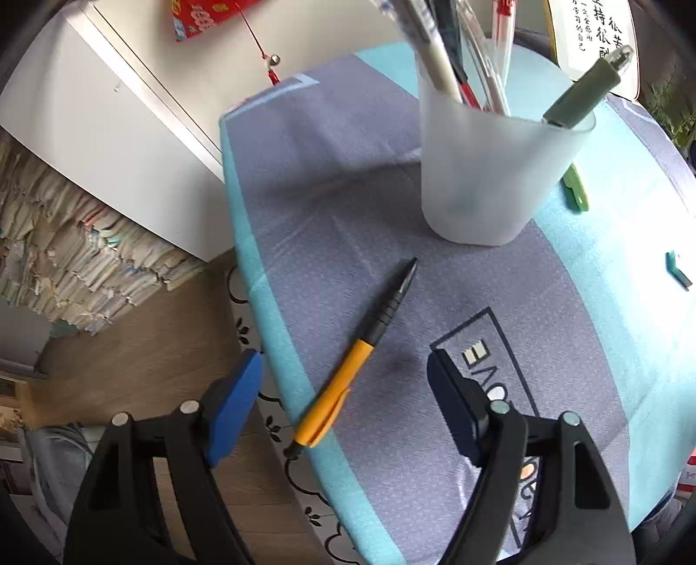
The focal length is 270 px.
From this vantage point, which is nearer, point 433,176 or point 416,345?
point 433,176

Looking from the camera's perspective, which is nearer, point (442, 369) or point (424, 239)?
point (442, 369)

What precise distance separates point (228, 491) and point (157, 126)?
39.10 inches

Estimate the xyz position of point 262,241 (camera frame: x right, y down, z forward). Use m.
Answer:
(-0.059, -0.028, 0.171)

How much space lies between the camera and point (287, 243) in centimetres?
16.6

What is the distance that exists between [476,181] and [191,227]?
68.0 centimetres

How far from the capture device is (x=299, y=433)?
0.127 meters

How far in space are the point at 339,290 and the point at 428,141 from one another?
92 mm

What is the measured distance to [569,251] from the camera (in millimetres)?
128

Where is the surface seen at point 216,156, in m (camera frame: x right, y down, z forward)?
(-0.299, -0.287, 0.495)

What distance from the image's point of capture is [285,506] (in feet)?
1.845

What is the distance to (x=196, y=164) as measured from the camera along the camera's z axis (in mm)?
433

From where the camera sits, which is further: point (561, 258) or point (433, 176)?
point (561, 258)

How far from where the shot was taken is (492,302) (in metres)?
0.132

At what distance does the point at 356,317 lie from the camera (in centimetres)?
14.5

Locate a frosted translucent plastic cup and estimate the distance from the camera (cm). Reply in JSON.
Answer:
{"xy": [487, 174], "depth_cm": 8.3}

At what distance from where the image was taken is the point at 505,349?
123mm

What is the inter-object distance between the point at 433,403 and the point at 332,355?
0.060m

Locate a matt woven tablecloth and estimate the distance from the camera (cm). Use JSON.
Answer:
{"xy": [395, 224], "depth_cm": 15.6}

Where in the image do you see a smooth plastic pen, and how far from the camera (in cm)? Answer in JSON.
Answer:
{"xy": [353, 361], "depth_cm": 13.2}
